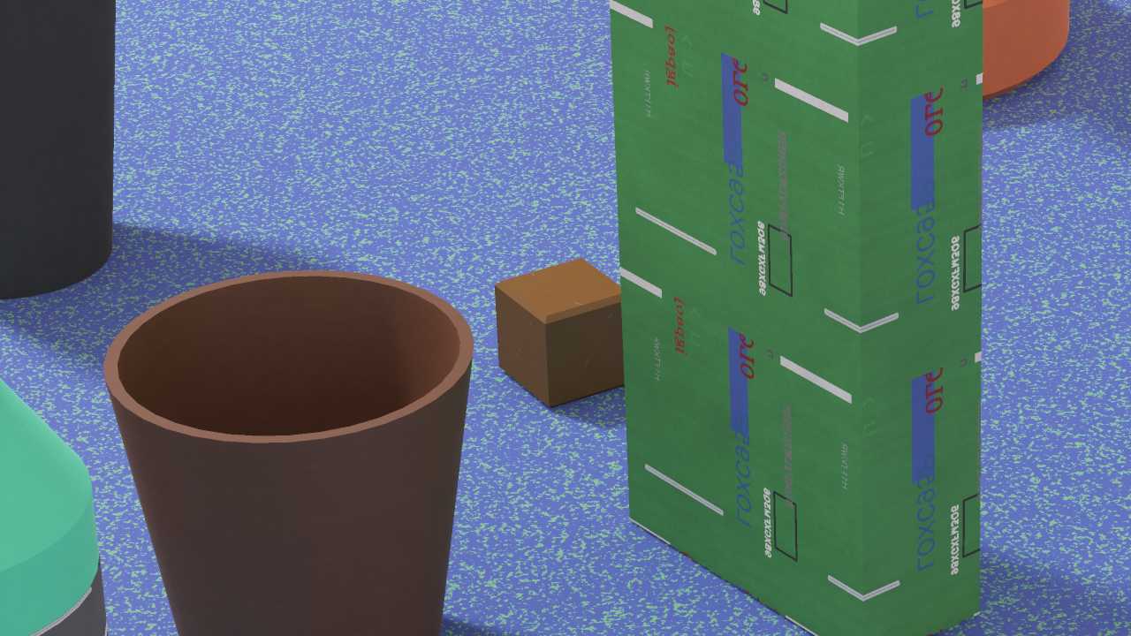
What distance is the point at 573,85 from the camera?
1.204 m

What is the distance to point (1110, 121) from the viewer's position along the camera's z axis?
1166 millimetres

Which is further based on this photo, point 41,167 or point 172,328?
point 41,167

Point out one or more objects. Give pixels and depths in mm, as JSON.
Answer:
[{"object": "cup", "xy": [302, 496], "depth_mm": 867}]

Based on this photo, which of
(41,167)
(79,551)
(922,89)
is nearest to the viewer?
(79,551)

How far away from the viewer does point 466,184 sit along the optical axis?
1147mm

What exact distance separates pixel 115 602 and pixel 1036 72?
36.2 cm

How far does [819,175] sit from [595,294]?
0.163m

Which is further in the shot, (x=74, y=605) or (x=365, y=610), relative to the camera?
(x=365, y=610)

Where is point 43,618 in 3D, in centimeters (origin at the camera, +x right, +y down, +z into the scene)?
(-9.7, 5.6, 76.4)

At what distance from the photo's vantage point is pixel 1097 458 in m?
0.995

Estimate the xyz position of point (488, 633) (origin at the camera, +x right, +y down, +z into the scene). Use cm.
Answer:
(-1.8, 7.2, 93.5)

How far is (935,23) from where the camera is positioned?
0.857m

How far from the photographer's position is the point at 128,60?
48.57 inches

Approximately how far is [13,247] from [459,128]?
0.152 meters

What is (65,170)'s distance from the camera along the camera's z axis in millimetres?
1082

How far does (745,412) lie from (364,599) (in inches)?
3.87

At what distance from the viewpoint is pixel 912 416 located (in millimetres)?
895
